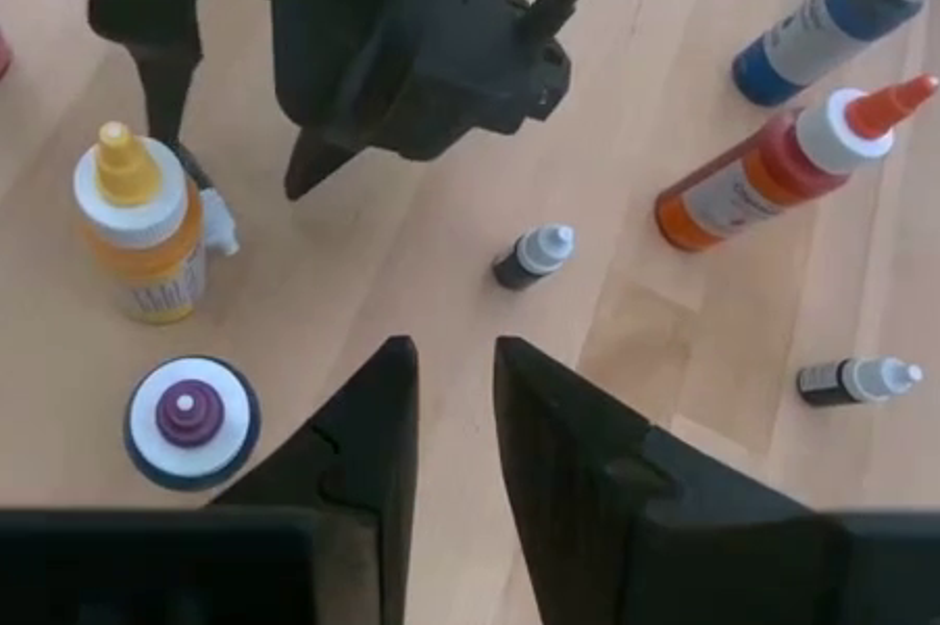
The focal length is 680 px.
From the camera's spot, on which side of the cap at column 132, row 192 should I tell someone to look for the small dark bottle at column 538, row 253, left or right?
=> Right
Which of the small dark bottle at column 538, row 253 or the cap at column 132, row 192 could the wrist camera touch with a shorter straight move?
=> The cap
Which way does the cap at column 132, row 192 slide in the picture if it's pulled away from the small dark bottle at column 538, row 253, right or left?
=> Left
